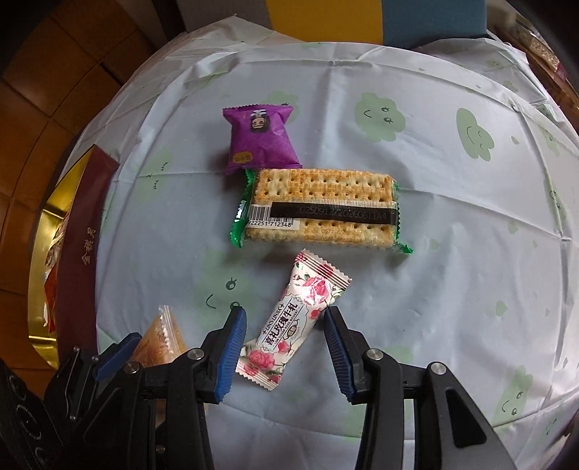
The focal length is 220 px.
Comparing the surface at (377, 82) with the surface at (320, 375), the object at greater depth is the surface at (377, 82).
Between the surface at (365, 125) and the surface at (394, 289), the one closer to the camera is the surface at (394, 289).
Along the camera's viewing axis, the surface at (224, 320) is 13.6 cm out.
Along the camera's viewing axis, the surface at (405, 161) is 13.6 cm out.
